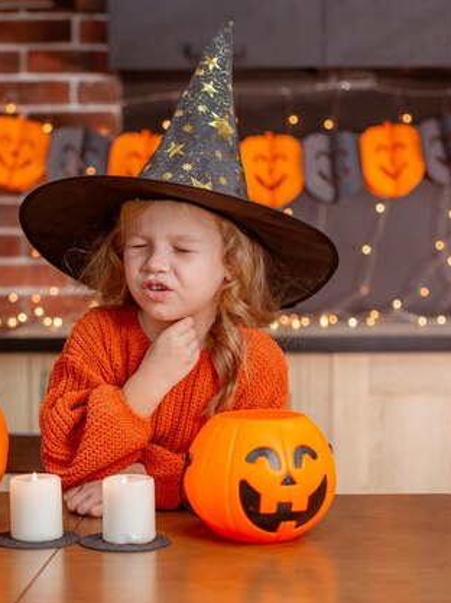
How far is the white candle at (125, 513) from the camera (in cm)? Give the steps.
Edge pixels: (129, 473), (129, 544)
Physical span ≈ 7.1 cm
Apparent span = 544 - 473 = 71 px
Focal length ≈ 1170 px
Depth = focal length × physical span / apparent span = 1170 × 7.1 / 71 = 117.0 cm
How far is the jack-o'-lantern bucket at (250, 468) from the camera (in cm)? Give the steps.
Edge pixels: (182, 476), (336, 476)
Physical span ≈ 15.8 cm
Apparent span = 336 - 182 = 154 px
Depth = focal length × physical span / apparent span = 1170 × 15.8 / 154 = 120.0 cm
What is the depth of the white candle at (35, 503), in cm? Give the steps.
Edge pixels: (35, 472), (35, 542)
Physical span ≈ 7.0 cm
Apparent span = 542 - 472 = 70 px
Depth = focal length × physical span / apparent span = 1170 × 7.0 / 70 = 117.0 cm
